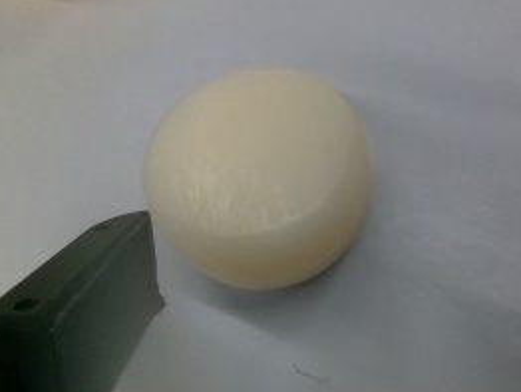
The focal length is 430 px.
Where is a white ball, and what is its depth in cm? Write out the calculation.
Location: (259, 172)
Edge pixels: (144, 178), (368, 178)
Span in the image = 368 - 144 = 224 px
Real span ≈ 6.4 cm
Distance = focal length * real span / span in the image = 430 * 6.4 / 224 = 12.3 cm
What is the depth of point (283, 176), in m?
0.116
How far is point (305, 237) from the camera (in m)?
0.112
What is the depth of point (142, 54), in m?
0.200
